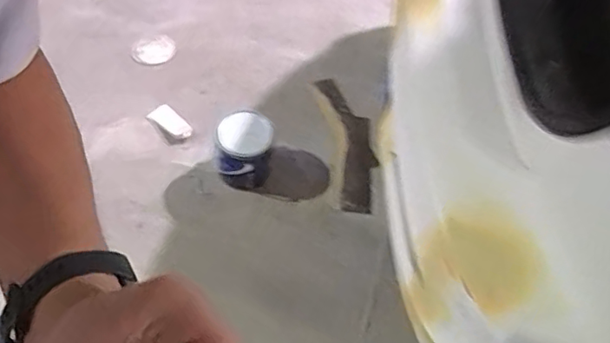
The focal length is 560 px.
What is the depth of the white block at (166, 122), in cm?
150.0
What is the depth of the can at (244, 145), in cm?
135.8
